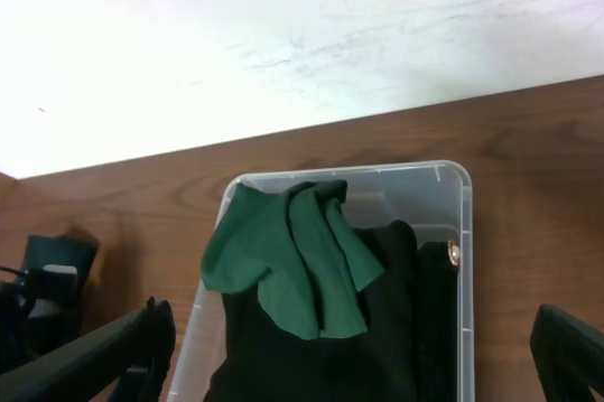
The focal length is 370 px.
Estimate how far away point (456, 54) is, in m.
0.46
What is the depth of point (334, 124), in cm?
59.2
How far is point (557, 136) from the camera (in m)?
0.46
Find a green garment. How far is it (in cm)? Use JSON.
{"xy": [286, 245], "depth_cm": 32.9}
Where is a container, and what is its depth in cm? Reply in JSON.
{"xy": [416, 193], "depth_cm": 39.4}
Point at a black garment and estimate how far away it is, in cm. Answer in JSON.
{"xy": [436, 305], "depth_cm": 31.3}
